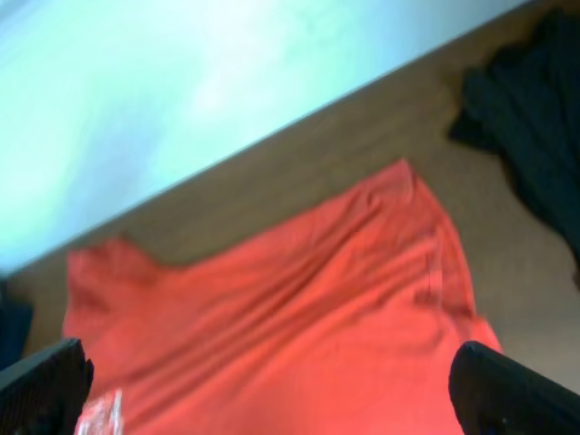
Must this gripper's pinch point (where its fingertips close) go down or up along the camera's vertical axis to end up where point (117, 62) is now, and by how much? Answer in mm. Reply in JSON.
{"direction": "up", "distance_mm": 235}

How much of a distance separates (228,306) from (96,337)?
242mm

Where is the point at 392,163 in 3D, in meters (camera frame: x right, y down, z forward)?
(0.147, -0.078, 0.577)

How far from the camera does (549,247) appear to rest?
18.96 inches

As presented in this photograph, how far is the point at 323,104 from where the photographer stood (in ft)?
2.123

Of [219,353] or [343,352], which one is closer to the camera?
[343,352]

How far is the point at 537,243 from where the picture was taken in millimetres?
487

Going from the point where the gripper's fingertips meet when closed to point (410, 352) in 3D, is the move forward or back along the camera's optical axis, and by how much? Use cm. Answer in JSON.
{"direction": "forward", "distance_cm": 39.4}

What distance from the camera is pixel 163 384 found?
0.574 m

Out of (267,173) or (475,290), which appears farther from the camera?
(267,173)

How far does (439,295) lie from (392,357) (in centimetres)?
9.7

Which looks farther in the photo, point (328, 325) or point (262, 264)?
point (262, 264)

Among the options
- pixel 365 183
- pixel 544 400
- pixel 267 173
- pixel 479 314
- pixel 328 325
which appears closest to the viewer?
pixel 544 400

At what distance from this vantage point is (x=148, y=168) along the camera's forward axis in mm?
655

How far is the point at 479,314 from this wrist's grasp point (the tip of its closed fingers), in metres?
0.459

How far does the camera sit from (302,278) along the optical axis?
1.840 ft

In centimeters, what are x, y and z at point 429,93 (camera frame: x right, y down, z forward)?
(20.7, -18.4, 59.3)

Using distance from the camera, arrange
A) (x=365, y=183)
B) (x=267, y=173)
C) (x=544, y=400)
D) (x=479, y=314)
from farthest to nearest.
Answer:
(x=267, y=173) → (x=365, y=183) → (x=479, y=314) → (x=544, y=400)

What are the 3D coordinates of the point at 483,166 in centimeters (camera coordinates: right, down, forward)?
(25.8, -6.9, 53.6)

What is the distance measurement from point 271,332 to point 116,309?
0.275 m

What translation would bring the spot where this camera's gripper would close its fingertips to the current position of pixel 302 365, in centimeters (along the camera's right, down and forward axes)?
(2.2, 16.3, 43.0)

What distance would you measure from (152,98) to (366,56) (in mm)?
322

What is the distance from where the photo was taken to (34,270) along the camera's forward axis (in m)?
0.741

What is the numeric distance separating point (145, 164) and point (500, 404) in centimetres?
64.9

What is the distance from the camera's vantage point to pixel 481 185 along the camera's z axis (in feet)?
1.736

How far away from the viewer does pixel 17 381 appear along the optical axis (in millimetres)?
67

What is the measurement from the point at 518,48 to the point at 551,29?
0.041 m
